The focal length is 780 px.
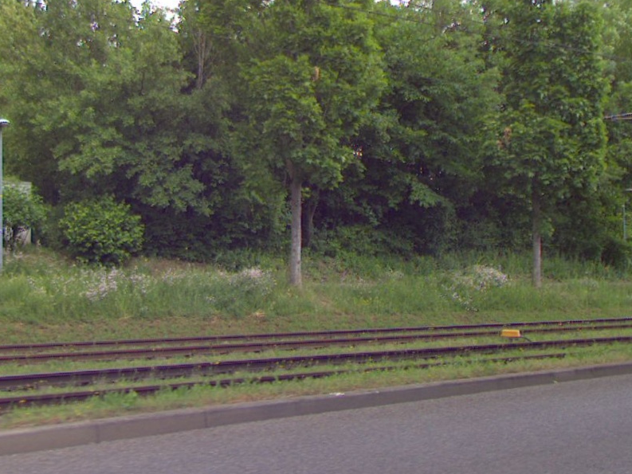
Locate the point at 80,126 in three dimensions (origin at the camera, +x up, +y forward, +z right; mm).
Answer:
(3051, 21676, -6719)

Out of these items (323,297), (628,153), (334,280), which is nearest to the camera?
(323,297)

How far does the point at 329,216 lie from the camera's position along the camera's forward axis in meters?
28.9

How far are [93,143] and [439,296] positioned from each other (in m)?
10.4

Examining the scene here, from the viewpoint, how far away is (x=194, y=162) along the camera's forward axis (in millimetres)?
23622

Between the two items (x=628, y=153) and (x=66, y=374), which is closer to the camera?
(x=66, y=374)

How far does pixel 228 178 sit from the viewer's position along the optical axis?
24.6 m

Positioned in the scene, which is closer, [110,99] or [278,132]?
[278,132]

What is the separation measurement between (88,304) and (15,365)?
5.60 metres

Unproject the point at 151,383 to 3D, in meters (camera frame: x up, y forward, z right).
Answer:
(-1.65, 8.96, -1.93)

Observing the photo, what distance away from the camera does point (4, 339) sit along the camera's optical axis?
1268 centimetres

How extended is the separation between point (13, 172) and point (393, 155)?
13.9m

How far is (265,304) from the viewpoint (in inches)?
714

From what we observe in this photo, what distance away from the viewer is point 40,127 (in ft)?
77.0

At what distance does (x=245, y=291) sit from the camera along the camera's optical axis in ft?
60.6

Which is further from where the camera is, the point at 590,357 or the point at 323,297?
the point at 323,297

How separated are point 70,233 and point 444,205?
43.3 ft

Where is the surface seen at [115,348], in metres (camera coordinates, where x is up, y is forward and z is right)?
(-1.75, 12.42, -3.26)

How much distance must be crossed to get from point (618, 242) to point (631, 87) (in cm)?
707

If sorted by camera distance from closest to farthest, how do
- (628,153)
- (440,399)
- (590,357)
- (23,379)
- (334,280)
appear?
(440,399), (23,379), (590,357), (334,280), (628,153)

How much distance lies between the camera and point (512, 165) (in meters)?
25.5

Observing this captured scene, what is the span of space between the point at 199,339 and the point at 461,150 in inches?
652

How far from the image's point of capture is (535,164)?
25.6 m
